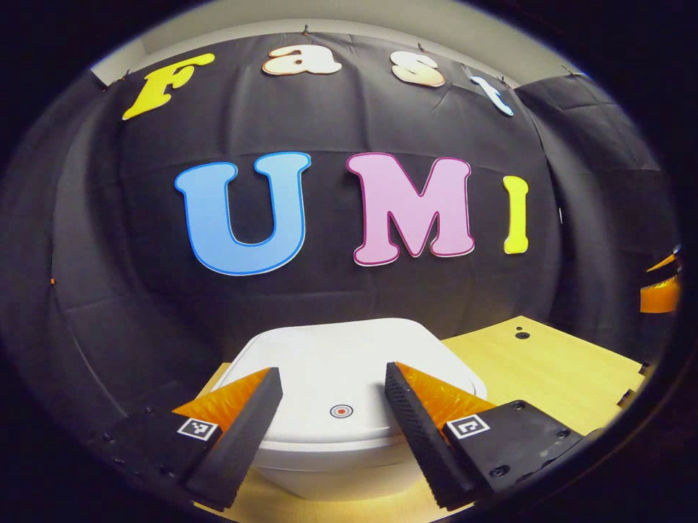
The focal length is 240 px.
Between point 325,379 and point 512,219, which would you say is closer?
point 325,379

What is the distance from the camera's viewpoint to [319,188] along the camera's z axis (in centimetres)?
50.0

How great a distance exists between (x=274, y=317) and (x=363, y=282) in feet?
0.811

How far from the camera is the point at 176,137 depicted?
38.5 centimetres

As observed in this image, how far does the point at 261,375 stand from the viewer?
122 mm

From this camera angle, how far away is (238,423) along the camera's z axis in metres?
0.068

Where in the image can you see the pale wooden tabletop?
(545, 370)

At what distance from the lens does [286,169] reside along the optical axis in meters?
0.470

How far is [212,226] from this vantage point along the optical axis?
1.503 feet

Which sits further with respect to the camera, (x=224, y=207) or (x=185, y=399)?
(x=185, y=399)

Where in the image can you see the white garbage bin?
(334, 443)

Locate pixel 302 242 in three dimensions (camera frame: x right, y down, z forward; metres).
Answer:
(-0.105, -0.050, 0.513)

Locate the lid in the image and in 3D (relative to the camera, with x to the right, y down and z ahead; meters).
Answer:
[349, 363], at (0.002, 0.105, 0.191)

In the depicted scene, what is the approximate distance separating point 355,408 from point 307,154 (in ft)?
1.740

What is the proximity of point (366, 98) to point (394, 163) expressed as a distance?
8.98 inches

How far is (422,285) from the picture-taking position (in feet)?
1.989

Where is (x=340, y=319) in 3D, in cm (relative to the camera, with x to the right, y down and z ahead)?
(-2.1, 17.0, 58.5)

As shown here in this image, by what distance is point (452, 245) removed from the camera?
593 mm

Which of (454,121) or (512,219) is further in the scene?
(512,219)

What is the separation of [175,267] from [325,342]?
0.473 metres
